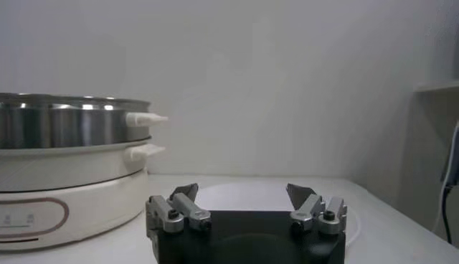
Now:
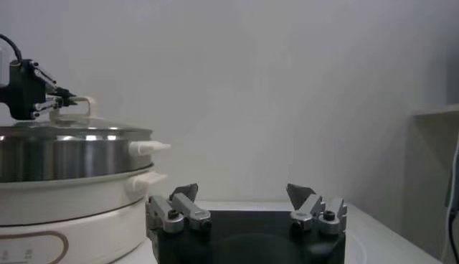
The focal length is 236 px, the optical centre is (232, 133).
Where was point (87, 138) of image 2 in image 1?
[83, 107]
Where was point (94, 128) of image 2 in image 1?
[90, 97]
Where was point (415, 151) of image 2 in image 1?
[415, 128]
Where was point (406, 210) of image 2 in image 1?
[402, 186]
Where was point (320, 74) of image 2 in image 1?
[323, 48]
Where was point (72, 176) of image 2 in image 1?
[70, 144]
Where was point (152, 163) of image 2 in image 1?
[150, 136]
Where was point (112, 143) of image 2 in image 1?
[110, 113]
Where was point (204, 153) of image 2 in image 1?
[203, 129]
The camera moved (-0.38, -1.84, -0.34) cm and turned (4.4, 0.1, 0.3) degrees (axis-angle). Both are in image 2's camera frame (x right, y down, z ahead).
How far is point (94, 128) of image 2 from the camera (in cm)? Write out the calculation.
Match in image 1: (90, 97)
Lens distortion: small
Corrected for the turn = (90, 97) rotated by (-4.4, -0.1, -0.3) degrees = (91, 116)
Parallax in y = 116 - 128 = -12 px
Pixels from centre = 116 - 133 = -17 px
Depth = (focal length * move down - pixels from centre * move ahead) / parallax = (236 * (-1.84) - (-17) * (-0.34)) / (-12) = (-434.24 - 5.78) / (-12) = -440.02 / (-12) = 36.7 cm
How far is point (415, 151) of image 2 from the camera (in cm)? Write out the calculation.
Match in image 1: (415, 128)
Lens distortion: small
Corrected for the turn = (415, 128) rotated by (-4.4, -0.1, -0.3) degrees = (415, 145)
Parallax in y = 145 - 151 = -6 px, too small to triangulate
Depth: about 73.4 cm
